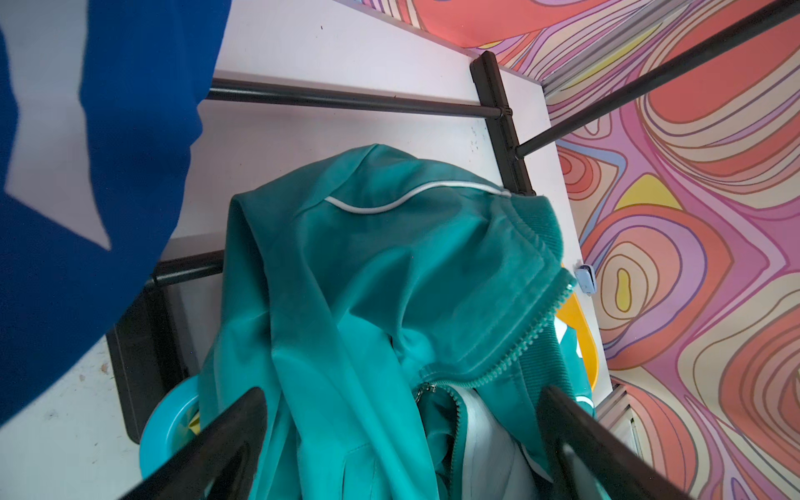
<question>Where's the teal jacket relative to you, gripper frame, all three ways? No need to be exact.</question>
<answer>Left: 3 mm / up: 2 mm / forward: 65 mm.</answer>
